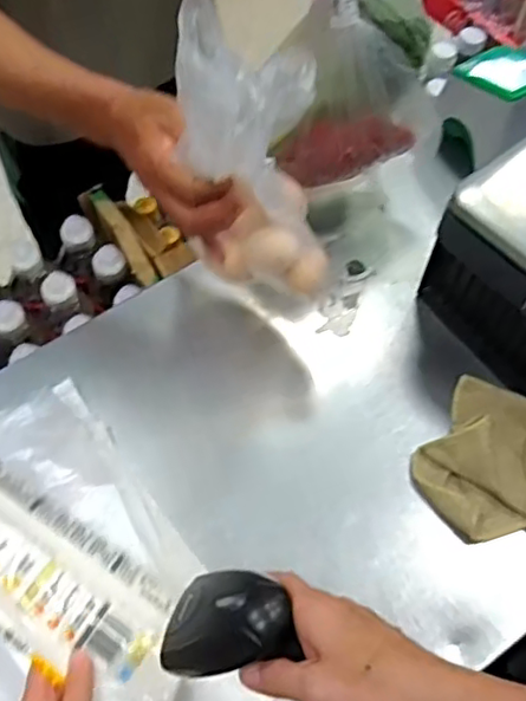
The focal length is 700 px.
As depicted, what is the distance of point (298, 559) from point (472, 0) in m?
0.996

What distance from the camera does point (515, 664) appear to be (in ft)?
3.740

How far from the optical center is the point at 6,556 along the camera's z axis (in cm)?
51.5

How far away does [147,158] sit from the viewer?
0.572 metres

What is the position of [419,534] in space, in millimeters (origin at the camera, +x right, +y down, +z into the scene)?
(148, 176, 675)

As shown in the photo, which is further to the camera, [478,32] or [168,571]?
[478,32]

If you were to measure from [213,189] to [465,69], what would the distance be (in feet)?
1.482

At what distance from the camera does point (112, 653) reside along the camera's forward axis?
0.510 meters

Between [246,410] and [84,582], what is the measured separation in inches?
10.95

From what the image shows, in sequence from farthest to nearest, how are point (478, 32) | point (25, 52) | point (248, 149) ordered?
point (478, 32)
point (25, 52)
point (248, 149)

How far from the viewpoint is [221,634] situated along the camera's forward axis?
41.0 cm

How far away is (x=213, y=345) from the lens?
788mm

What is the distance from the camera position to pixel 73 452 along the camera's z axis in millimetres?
657

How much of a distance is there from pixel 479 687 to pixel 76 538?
333 mm

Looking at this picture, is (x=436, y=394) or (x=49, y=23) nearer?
(x=436, y=394)

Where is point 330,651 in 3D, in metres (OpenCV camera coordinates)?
(0.036, 0.161, 0.373)

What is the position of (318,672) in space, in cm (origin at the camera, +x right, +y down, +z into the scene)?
(2.9, 16.9, 36.9)

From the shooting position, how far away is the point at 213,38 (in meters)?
0.485

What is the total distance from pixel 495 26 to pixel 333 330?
70.9 centimetres

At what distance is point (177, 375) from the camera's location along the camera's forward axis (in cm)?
76.4

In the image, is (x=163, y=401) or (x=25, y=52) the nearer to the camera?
(x=25, y=52)

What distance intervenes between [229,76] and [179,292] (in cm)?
36.5

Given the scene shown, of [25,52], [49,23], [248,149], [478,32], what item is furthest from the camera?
[478,32]
